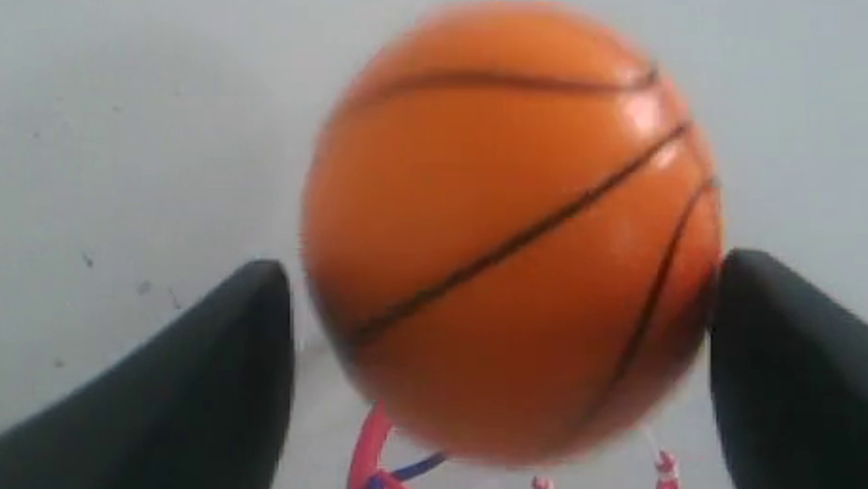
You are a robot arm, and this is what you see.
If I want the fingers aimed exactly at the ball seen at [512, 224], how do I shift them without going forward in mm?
Left by 0 mm, then up by 20 mm
